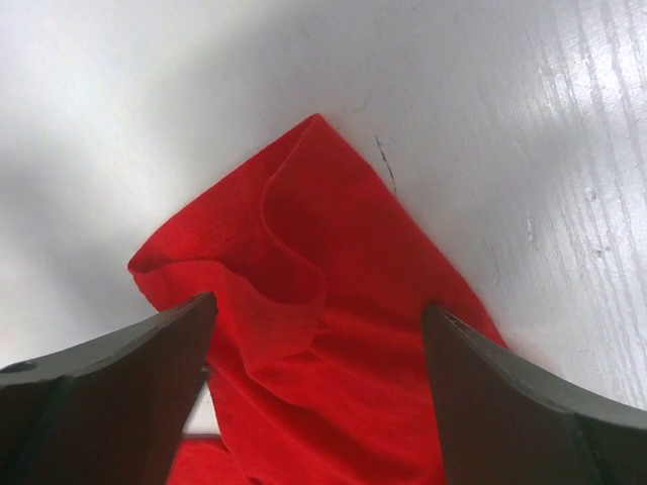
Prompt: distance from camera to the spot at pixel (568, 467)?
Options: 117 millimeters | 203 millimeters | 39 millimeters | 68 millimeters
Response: 68 millimeters

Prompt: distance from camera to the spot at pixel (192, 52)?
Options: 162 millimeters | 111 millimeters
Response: 162 millimeters

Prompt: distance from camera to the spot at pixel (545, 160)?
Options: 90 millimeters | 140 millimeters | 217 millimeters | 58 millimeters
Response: 140 millimeters

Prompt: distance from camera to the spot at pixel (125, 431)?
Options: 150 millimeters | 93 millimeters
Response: 93 millimeters

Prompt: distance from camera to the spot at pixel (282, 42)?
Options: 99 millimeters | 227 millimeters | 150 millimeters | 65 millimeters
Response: 150 millimeters

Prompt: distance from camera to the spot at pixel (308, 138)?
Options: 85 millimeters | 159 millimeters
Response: 159 millimeters

